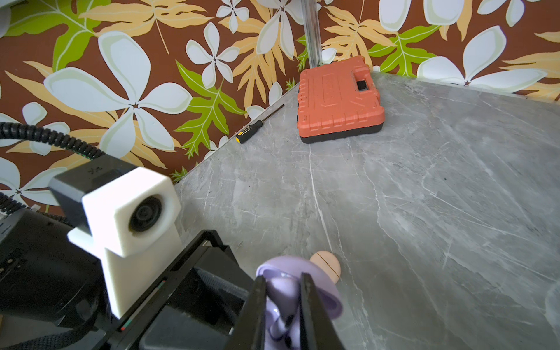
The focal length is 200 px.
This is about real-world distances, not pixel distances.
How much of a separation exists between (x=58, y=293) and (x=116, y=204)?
0.12m

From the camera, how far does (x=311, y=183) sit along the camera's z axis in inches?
16.65

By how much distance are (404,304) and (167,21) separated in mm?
664

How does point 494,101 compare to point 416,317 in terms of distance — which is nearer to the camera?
point 416,317

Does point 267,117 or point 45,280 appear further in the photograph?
point 267,117

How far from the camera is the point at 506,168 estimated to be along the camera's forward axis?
0.33m

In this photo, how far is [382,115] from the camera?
0.42 m

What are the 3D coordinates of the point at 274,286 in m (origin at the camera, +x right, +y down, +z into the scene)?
(-0.002, 0.053, 0.100)

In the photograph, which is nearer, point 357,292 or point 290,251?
point 357,292

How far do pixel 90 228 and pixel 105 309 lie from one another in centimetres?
10.9

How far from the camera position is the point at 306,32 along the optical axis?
70.0 cm

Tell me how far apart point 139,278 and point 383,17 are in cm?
71.3

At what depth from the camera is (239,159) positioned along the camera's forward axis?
539mm

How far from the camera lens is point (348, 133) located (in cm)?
46.1

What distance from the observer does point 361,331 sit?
0.26 meters

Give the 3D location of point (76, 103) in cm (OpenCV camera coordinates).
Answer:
(-41.4, -13.5, 40.2)

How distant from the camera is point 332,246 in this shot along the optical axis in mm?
334
